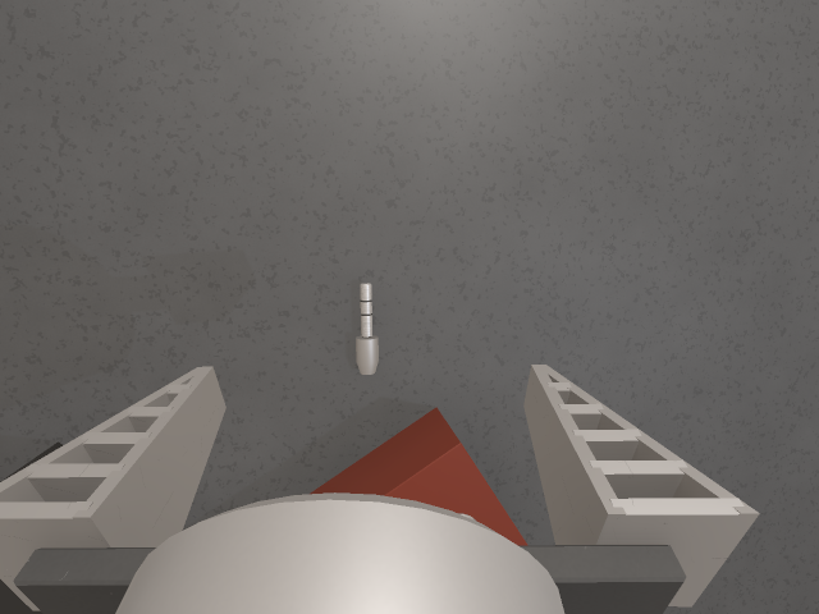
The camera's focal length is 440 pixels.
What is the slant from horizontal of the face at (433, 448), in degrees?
90
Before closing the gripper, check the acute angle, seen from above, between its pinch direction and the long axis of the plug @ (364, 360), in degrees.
90
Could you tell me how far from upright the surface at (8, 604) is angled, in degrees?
0
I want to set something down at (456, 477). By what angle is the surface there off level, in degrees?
0
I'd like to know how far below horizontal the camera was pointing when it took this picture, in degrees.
78
